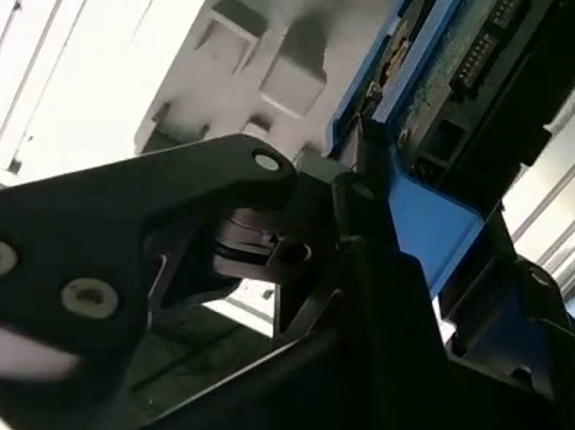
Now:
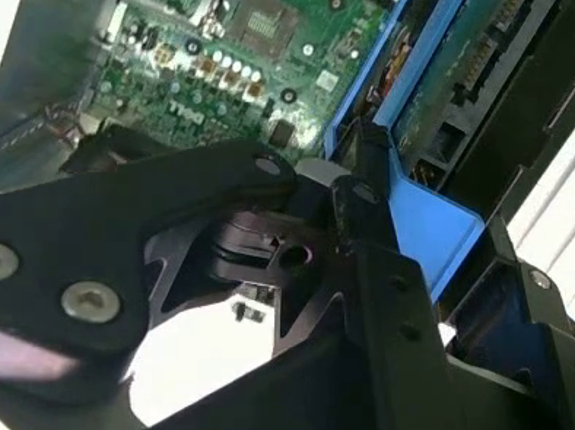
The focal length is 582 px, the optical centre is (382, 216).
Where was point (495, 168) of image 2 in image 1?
moved
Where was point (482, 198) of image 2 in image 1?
moved
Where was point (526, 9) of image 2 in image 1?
moved
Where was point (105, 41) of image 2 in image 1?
out of view
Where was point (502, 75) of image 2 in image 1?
moved
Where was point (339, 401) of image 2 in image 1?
on the gripper
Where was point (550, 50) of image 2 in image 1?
moved
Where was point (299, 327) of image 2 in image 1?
on the gripper
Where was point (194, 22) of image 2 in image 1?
out of view
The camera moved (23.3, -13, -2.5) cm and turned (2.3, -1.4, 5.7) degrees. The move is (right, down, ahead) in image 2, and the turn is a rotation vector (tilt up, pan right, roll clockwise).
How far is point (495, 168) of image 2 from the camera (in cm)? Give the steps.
Same point in image 1: it moved, so can't triangulate
Estimated depth ≈ 12.9 cm
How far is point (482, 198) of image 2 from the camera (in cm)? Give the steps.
Same point in image 1: it moved, so can't triangulate
Estimated depth ≈ 13.1 cm
